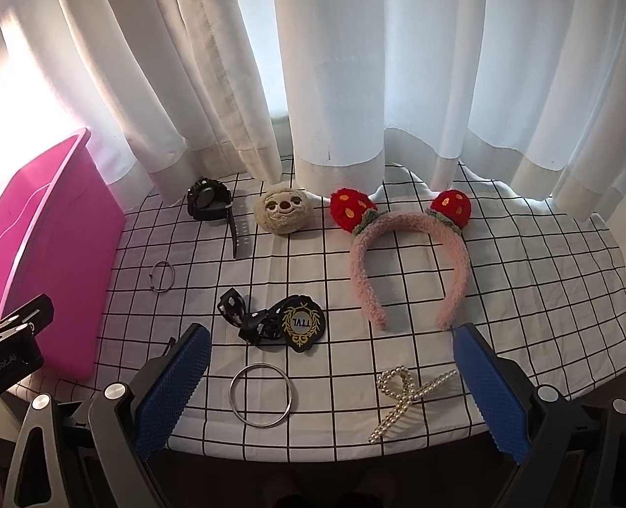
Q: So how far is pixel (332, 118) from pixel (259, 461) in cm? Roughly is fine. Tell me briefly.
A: roughly 38 cm
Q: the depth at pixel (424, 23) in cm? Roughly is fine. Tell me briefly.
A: That's 24 cm.
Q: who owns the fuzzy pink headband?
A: Can't tell who owns it from a photo.
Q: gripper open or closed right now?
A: open
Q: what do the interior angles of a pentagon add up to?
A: 540 degrees
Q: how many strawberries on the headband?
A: two
